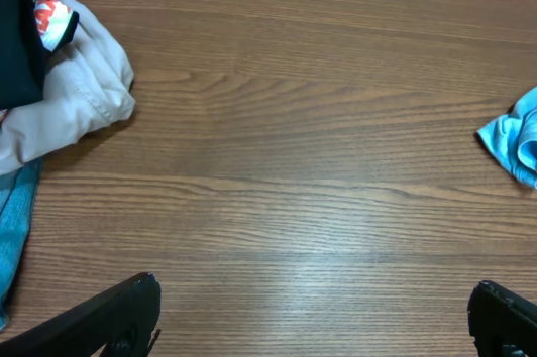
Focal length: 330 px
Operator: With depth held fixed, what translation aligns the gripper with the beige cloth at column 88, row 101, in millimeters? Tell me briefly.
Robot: Slide 188 mm to the left and 10 mm up.
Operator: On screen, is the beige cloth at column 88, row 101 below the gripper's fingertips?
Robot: No.
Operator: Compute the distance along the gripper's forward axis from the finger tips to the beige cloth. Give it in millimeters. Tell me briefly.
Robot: Close to 197 mm.
